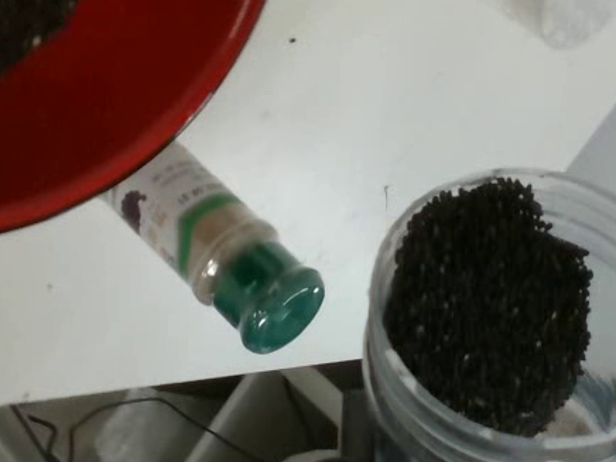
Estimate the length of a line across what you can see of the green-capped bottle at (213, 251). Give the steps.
Actual size ≈ 3.4 cm
Opposite edges: (185, 280), (252, 214)
Apparent size = √((252 - 185)² + (280 - 214)²) = 94 px
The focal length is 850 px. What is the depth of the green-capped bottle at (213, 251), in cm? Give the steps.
Distance from the camera = focal length · actual size / apparent size = 850 · 3.4 / 94 = 30.7 cm
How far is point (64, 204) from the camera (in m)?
0.25
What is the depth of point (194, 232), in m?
0.30
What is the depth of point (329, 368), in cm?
136.1
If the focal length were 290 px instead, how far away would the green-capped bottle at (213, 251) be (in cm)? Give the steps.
Distance from the camera = focal length · actual size / apparent size = 290 · 3.4 / 94 = 10.5 cm
